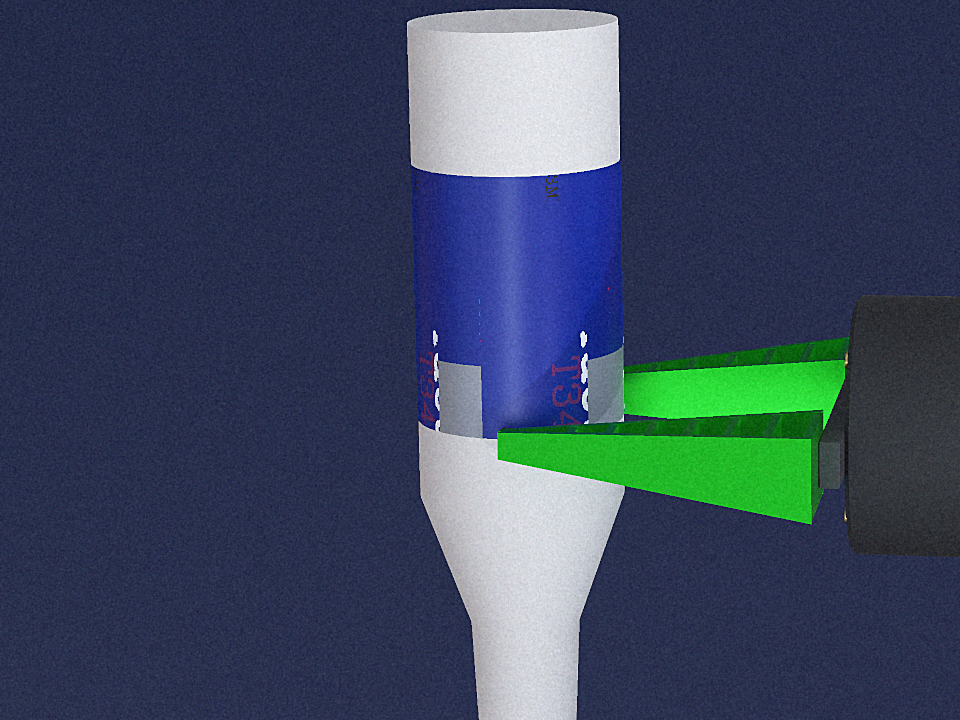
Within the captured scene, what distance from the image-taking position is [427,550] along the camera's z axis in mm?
1807

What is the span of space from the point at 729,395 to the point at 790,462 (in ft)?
0.33

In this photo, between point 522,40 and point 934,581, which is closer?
point 522,40

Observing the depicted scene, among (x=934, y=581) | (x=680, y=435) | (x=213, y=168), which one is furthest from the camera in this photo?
(x=213, y=168)

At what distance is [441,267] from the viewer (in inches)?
36.09

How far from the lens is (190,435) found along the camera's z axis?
1863mm

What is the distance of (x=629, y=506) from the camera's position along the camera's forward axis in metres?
1.82

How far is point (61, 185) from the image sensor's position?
1984mm

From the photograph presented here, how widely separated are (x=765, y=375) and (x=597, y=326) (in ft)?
0.22

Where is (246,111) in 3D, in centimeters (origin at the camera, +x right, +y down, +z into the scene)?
(-14.5, -15.4, 201.5)

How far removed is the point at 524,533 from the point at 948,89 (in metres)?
1.13

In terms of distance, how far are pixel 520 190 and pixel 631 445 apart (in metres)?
0.08

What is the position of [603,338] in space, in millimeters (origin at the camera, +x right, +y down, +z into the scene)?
(35, -6, 924)

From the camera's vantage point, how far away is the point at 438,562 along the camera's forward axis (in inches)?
70.94

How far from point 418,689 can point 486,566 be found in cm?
82.6

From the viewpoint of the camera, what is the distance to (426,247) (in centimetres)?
92.1

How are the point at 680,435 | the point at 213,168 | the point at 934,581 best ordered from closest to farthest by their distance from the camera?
the point at 680,435 < the point at 934,581 < the point at 213,168

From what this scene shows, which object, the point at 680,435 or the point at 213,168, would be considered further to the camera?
the point at 213,168

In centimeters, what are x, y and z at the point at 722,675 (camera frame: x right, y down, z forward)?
(13.1, 17.0, 174.9)

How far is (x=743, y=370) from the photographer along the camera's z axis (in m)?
0.96

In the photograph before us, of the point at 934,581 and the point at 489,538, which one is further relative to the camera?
the point at 934,581

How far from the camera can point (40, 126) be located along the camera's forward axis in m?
2.01

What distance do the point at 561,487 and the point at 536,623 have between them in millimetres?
45
